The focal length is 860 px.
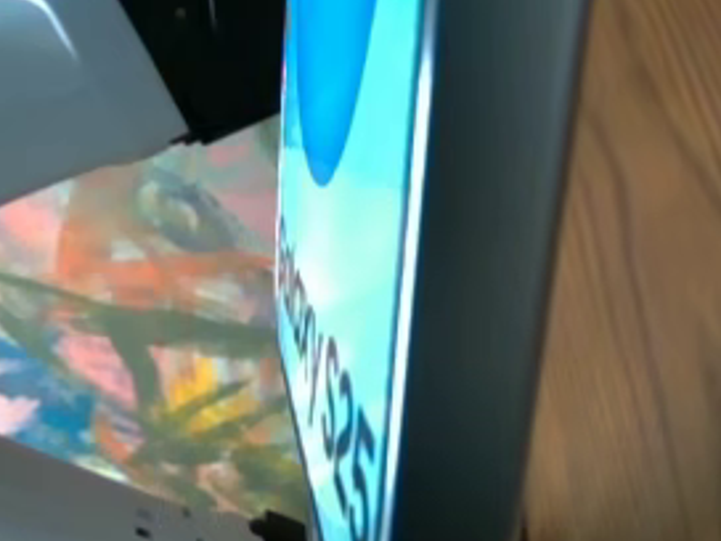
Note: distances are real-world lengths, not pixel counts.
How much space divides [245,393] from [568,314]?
822mm

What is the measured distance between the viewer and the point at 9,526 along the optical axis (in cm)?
32.6

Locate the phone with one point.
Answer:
(388,247)

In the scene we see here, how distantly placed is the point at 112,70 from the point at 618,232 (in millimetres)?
331

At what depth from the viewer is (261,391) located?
1.249m

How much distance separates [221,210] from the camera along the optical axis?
97.6 cm

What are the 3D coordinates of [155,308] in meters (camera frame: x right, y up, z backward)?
(-0.266, -0.050, -1.101)

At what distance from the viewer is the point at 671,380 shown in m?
0.411

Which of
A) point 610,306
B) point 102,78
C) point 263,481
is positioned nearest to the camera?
point 102,78

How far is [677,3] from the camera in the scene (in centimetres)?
48.3

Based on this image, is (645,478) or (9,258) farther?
(9,258)

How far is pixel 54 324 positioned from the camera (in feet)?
3.666

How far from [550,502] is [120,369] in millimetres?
853

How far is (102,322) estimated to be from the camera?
1116 millimetres

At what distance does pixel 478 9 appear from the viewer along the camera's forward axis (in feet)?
0.153

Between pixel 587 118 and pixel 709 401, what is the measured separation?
0.212 meters

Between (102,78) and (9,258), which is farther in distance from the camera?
(9,258)

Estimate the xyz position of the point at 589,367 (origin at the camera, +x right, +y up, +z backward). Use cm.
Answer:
(12.3, -5.3, -46.9)
